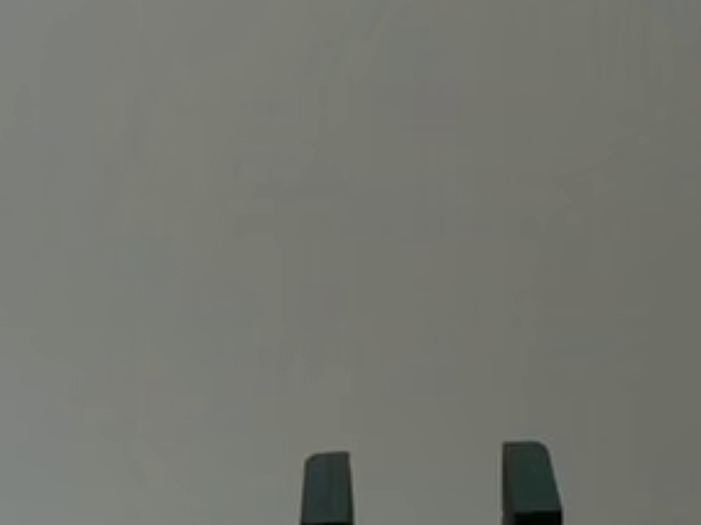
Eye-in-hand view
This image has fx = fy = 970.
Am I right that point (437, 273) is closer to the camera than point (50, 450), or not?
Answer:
yes
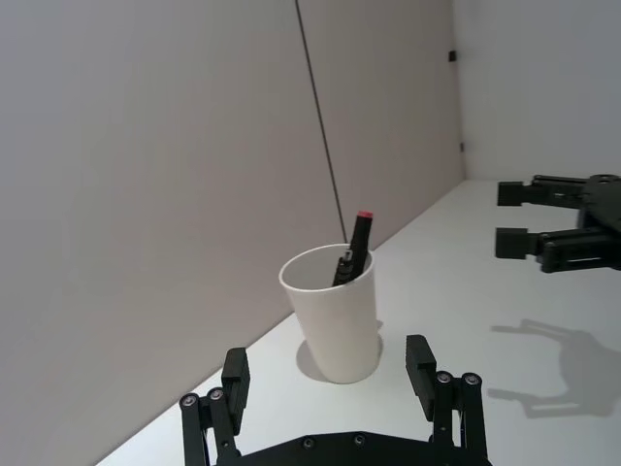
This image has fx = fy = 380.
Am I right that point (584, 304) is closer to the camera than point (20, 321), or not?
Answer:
no
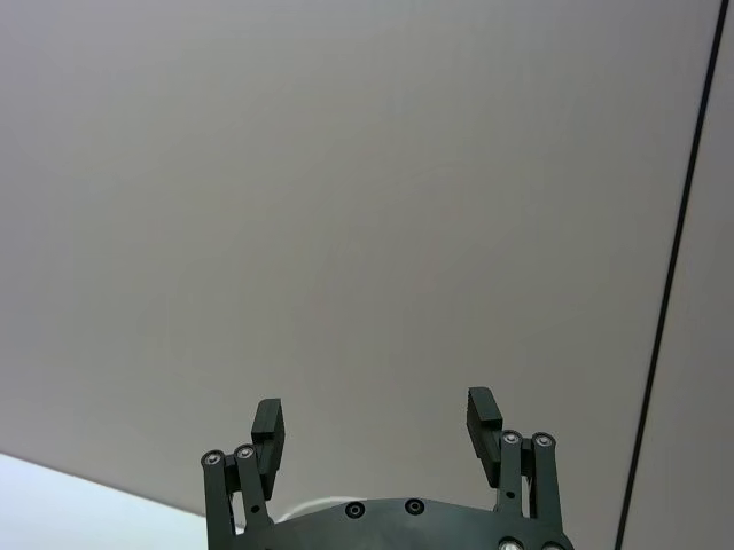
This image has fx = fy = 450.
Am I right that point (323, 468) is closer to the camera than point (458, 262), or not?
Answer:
no
